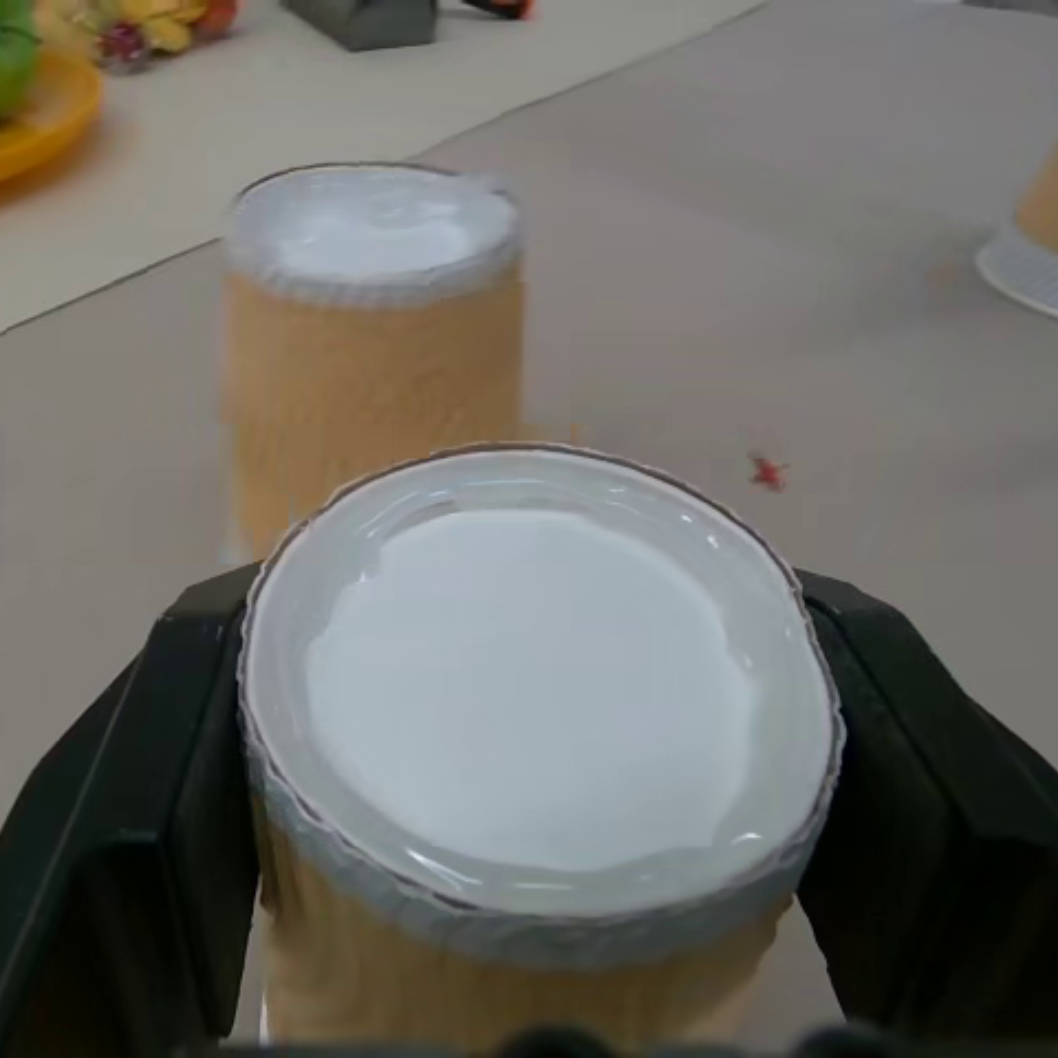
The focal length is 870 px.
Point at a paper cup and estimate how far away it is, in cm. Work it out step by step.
Pixel: (545, 721)
Edge pixels: (247, 747), (838, 747)
Size in the image = 838 - 247 = 591 px
Physical size ≈ 4.5 cm
Distance from the camera = focal length * physical size / size in the image = 870 * 4.5 / 591 = 6.6 cm
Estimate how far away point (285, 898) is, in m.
0.071
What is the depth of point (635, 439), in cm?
24.4
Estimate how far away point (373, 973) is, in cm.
6.8
